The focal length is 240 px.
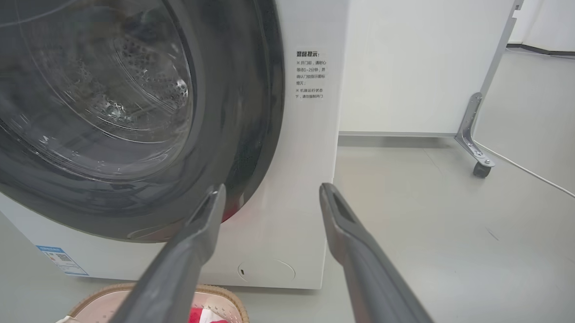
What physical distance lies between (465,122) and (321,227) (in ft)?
2.968

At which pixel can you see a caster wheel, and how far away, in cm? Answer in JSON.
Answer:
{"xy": [481, 169], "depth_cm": 88.9}

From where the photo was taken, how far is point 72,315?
1.095ft

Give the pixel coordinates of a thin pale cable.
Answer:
(553, 184)

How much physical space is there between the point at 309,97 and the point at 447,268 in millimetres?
590

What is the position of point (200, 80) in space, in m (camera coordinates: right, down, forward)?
(-0.091, -0.085, 0.258)

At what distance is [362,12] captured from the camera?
833 mm

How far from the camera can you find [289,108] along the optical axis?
0.981ft

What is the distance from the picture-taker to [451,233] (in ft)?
2.249

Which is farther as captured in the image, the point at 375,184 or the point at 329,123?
the point at 375,184

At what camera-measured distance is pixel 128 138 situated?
1.149ft

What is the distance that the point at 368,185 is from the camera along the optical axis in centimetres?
89.0

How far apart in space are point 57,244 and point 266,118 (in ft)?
1.708

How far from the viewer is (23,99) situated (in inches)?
12.41

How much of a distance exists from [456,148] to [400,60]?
20.03 inches

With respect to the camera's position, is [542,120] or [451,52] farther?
[542,120]

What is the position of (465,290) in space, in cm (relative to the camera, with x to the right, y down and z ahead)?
(41.5, 30.0, 53.6)

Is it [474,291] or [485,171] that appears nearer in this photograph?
[474,291]

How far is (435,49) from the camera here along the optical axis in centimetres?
85.9
